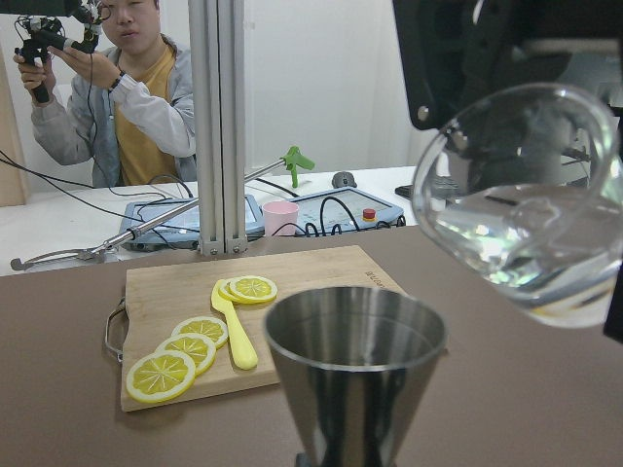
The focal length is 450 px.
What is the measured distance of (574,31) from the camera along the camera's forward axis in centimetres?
10.9

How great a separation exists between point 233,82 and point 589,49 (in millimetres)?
522

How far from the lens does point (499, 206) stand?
4.93 inches

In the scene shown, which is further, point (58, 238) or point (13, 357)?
point (58, 238)

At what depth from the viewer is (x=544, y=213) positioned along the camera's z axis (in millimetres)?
118

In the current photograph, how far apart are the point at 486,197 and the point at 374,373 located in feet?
0.19

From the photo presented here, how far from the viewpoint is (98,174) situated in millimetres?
1323

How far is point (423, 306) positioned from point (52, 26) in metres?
1.09

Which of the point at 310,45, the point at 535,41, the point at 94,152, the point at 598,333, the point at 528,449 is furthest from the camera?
the point at 310,45

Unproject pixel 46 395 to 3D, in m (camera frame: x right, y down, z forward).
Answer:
(-0.238, 0.143, 0.403)

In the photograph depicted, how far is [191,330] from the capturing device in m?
0.46

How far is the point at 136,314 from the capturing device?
493mm

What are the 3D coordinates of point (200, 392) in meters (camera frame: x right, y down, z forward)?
(-0.100, 0.139, 0.403)

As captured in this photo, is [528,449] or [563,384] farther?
[563,384]

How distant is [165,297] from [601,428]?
1.495 ft

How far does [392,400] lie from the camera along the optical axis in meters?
0.13

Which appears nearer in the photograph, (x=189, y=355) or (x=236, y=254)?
(x=189, y=355)

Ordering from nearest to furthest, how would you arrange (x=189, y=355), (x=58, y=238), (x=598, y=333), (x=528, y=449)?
(x=528, y=449) → (x=189, y=355) → (x=598, y=333) → (x=58, y=238)

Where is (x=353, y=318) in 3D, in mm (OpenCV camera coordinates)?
(16, 31, 168)

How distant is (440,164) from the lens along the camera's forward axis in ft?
0.43

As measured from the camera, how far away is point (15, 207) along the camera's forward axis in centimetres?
109.2

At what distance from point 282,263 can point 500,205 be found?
0.51m

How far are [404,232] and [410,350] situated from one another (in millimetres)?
638
